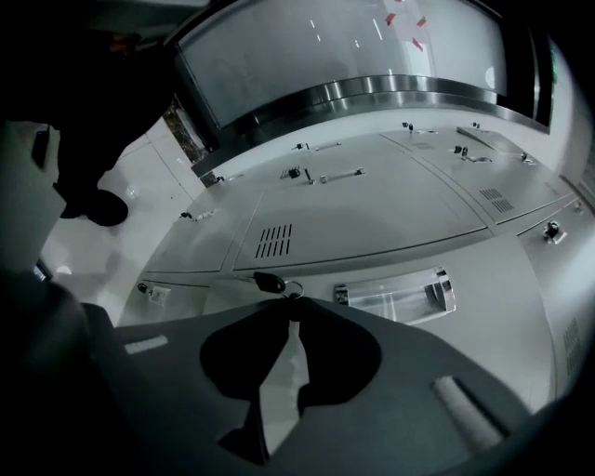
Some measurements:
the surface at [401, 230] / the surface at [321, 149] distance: 472 millimeters
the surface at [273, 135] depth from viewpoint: 534 millimeters
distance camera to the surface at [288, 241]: 239 millimeters
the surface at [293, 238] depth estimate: 236 millimeters
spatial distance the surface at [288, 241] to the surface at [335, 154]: 365 millimeters
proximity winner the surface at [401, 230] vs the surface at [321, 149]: the surface at [401, 230]
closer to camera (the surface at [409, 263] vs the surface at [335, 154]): the surface at [409, 263]
